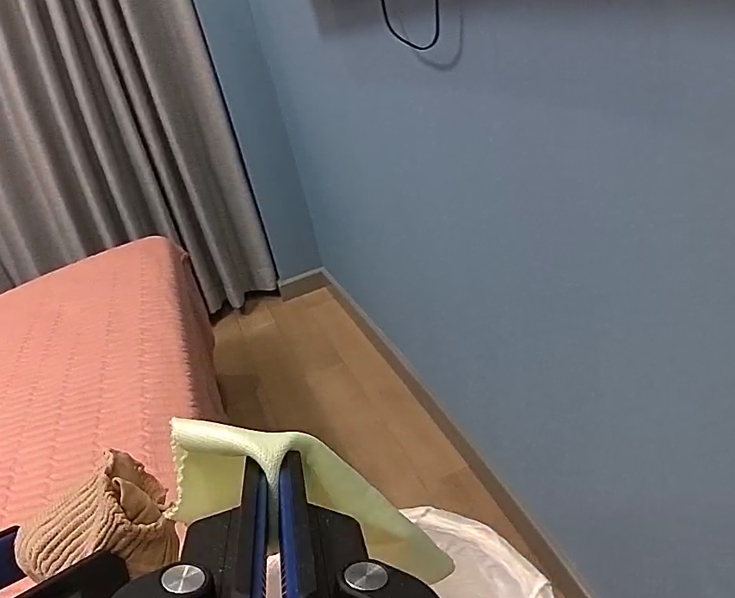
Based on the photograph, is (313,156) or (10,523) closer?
(10,523)

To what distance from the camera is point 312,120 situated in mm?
1339

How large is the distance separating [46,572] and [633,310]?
544mm

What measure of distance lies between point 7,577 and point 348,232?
1.316 meters

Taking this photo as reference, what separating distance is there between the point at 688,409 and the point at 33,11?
176.6cm

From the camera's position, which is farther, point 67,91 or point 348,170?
point 67,91

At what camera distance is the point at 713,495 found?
439 millimetres

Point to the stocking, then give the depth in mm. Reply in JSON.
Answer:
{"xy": [98, 528], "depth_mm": 125}

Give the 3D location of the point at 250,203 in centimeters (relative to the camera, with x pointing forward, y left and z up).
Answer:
(172.1, 38.2, 31.9)

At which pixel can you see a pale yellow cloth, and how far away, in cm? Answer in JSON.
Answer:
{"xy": [215, 470], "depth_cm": 12.1}

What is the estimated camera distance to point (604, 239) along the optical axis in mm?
518

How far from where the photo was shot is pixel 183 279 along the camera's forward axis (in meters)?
1.061

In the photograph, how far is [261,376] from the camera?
1.508 m

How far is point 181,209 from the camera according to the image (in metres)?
1.628

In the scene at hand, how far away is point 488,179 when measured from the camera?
2.277ft

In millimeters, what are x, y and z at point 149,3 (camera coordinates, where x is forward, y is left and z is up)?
(1360, 622, 932)

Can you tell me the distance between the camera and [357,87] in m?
0.974

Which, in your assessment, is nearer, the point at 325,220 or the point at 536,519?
the point at 536,519

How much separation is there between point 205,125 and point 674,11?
1.505 metres

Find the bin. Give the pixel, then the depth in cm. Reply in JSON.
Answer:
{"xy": [494, 556], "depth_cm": 36.1}
